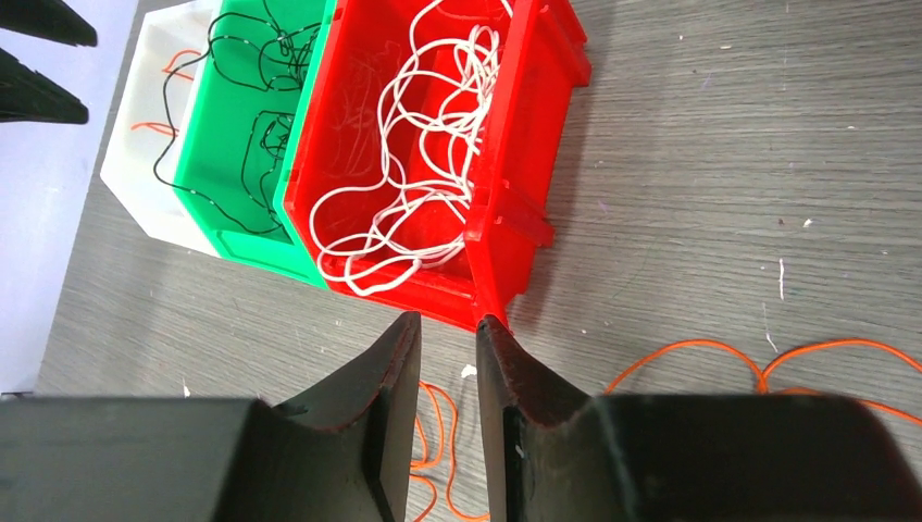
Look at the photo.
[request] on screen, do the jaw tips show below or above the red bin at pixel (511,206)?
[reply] Below
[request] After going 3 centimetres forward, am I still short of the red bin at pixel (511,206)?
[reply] Yes
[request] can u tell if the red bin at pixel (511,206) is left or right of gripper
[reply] Right
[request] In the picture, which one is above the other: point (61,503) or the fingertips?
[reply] The fingertips
